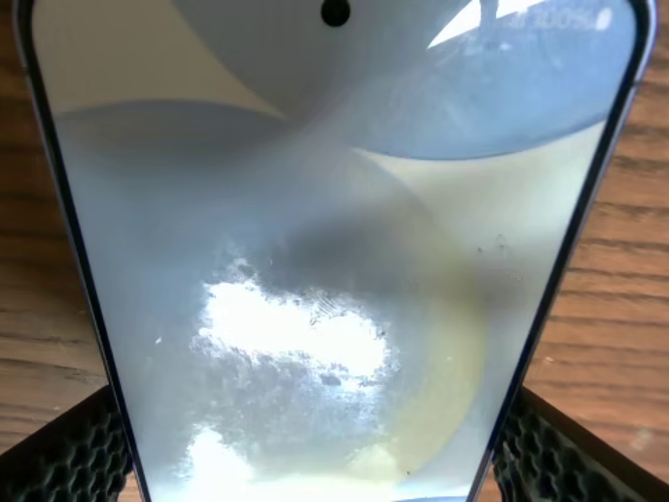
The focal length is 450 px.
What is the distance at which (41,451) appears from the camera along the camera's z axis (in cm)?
6.5

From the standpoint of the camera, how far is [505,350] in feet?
0.26

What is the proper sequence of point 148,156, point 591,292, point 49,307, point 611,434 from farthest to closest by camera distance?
point 611,434
point 591,292
point 49,307
point 148,156

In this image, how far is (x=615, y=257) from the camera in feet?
0.33

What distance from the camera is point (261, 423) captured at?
0.269ft

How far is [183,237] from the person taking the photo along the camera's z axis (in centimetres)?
6.3

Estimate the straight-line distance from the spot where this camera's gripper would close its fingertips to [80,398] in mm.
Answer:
49

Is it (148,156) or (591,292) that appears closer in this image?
(148,156)

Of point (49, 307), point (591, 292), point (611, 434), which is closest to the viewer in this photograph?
point (49, 307)

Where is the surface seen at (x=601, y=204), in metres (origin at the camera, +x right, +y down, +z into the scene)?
(0.052, -0.009, 0.092)

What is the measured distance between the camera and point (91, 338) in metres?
0.09

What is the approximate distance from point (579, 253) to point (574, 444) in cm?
4.2

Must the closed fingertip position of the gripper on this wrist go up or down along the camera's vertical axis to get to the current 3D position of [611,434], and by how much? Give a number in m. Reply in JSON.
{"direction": "down", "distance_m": 0.024}

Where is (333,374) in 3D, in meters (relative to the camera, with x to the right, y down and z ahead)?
(0.000, 0.021, 0.077)

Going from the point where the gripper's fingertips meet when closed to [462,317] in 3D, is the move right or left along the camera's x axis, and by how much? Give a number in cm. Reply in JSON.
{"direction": "right", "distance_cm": 2.8}

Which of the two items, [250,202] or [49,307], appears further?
[49,307]

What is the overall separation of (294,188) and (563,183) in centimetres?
3.7

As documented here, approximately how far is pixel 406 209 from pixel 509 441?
49mm

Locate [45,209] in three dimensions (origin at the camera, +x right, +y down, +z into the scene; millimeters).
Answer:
(-47, -7, 71)

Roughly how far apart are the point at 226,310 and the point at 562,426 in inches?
2.26

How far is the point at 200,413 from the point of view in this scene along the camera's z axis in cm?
8.0

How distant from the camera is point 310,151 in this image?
2.31 inches

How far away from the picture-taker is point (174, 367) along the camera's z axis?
0.243 feet

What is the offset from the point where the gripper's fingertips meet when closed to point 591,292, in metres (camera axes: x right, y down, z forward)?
(0.066, -0.025, 0.011)

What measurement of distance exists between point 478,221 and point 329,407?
42mm
